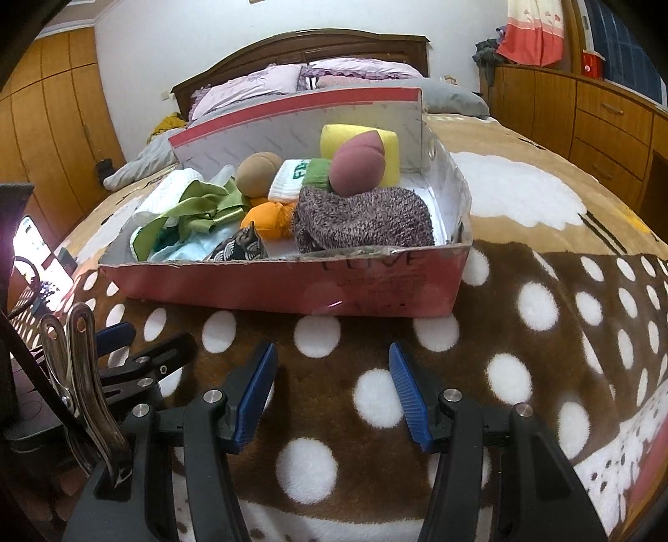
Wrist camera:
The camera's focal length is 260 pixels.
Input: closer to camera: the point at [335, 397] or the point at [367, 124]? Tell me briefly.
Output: Closer: the point at [335, 397]
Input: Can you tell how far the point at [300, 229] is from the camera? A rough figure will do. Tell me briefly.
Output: 0.15 m, roughly.
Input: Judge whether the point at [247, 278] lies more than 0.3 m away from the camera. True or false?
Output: False
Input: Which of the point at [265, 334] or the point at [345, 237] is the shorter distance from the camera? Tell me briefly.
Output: Closer: the point at [345, 237]
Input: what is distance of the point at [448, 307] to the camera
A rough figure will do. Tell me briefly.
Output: 0.13 m or so.
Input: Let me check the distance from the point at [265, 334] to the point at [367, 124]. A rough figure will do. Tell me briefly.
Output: Just about 0.19 m.
